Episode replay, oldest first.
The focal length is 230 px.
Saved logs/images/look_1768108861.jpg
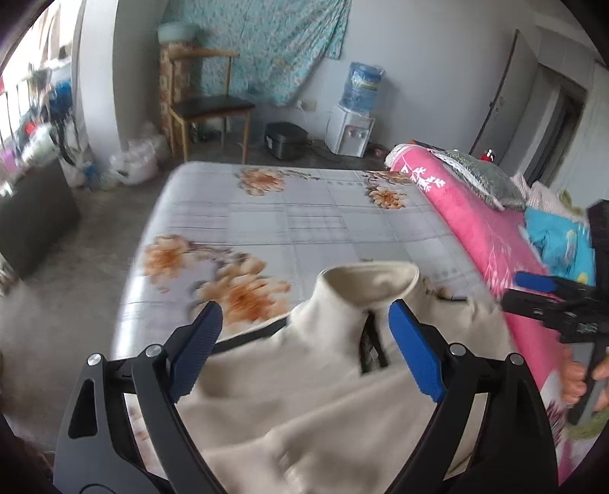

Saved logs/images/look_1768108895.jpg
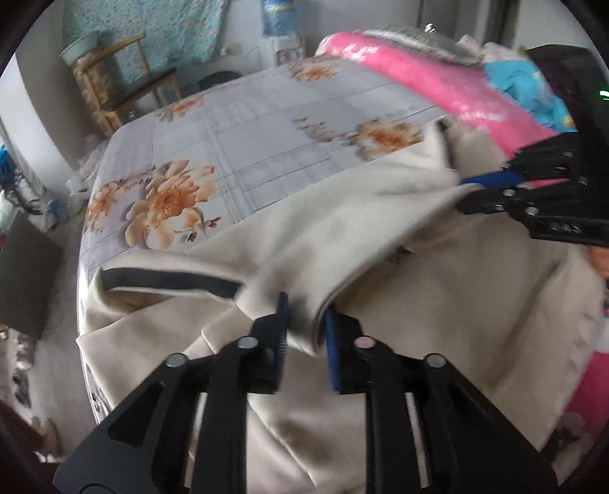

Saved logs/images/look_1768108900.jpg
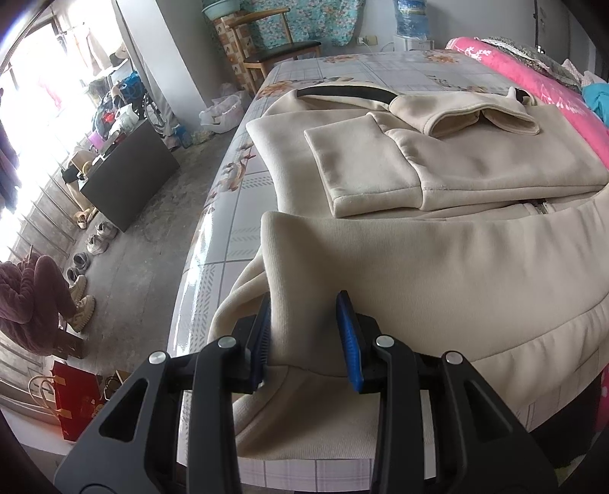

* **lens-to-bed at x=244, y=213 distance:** 7.7 inches
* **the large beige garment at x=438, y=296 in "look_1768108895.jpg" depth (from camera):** 5.7 inches
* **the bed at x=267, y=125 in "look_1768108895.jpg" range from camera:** 11.3 inches
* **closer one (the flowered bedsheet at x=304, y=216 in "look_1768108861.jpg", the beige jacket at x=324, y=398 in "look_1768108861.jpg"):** The beige jacket
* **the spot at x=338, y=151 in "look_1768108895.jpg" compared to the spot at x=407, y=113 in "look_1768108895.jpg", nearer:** The spot at x=338, y=151 in "look_1768108895.jpg"
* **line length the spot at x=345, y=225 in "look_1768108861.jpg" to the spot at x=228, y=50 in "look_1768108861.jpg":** 64.8 inches
